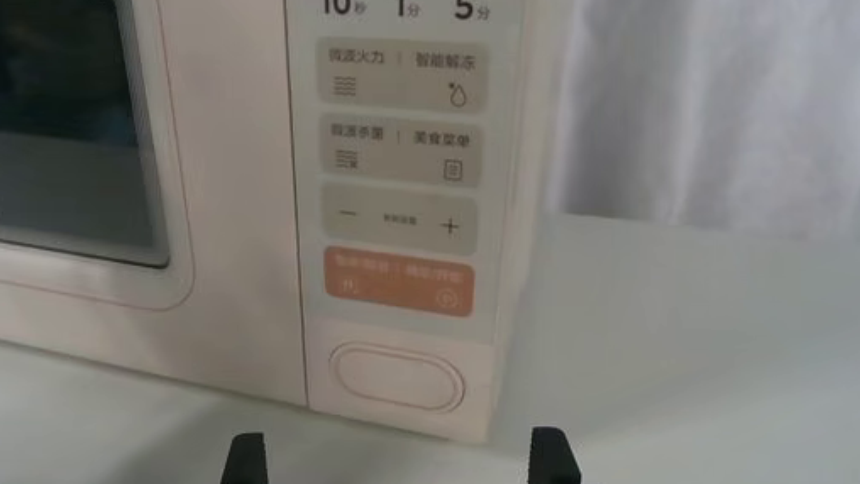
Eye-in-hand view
(1) How long is it, the button at x=400, y=379? (Unit: centimeters) Tell me briefly.
Solution: I'd guess 5.8 cm.
(2) How long is the orange key at x=400, y=281 physically? (Unit: centimeters) Tell me briefly.
Solution: It measures roughly 5.7 cm.
(3) Say the depth of the button at x=400, y=379. (Unit: centimeters) Tell me briefly.
Solution: Roughly 27.5 cm.
